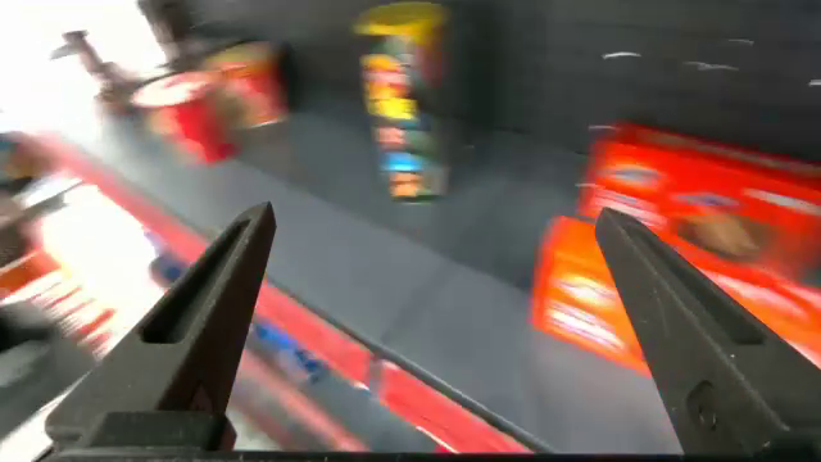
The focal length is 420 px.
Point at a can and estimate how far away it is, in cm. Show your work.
Location: (244, 63)
Edge pixels: (224, 90), (280, 78)
Size in the image = √((280 - 224)² + (90 - 78)²) = 57 px
Actual size ≈ 8.0 cm
Depth = focal length × actual size / size in the image = 420 × 8.0 / 57 = 58.9 cm
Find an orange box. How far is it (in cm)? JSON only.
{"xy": [725, 196], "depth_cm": 35.3}
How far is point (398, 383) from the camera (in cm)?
36.2
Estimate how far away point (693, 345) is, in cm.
8.2
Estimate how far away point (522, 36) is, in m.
0.401
